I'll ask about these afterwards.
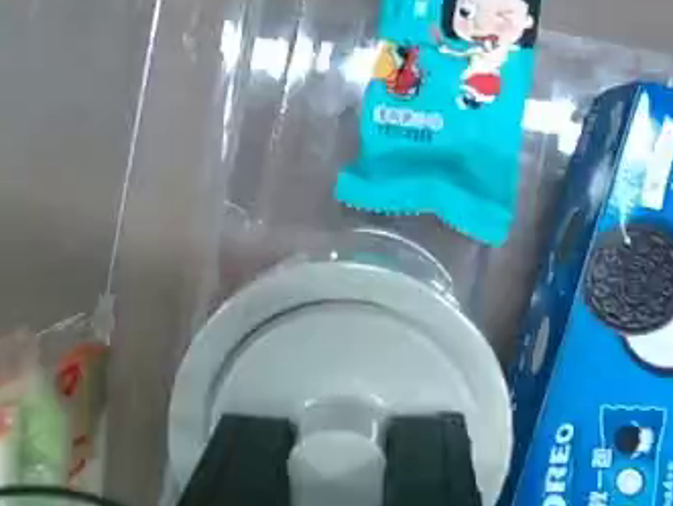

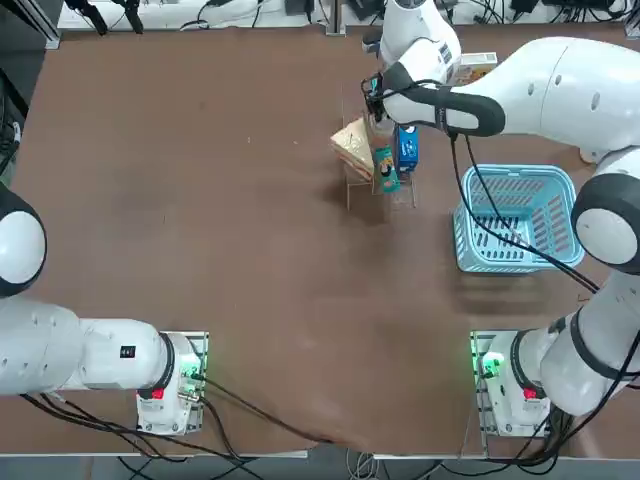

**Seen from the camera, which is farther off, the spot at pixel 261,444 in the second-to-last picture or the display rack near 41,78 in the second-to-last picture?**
The display rack near 41,78 in the second-to-last picture.

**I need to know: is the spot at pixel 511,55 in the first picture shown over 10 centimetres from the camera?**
Yes.

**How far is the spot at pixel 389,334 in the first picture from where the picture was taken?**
16.2 centimetres.

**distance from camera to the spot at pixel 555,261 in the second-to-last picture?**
30.2 centimetres.

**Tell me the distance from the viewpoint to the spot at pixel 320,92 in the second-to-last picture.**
34.5 centimetres.

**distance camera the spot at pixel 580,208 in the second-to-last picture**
28.7 centimetres.

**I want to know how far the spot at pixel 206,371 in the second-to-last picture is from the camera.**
18.2 centimetres.

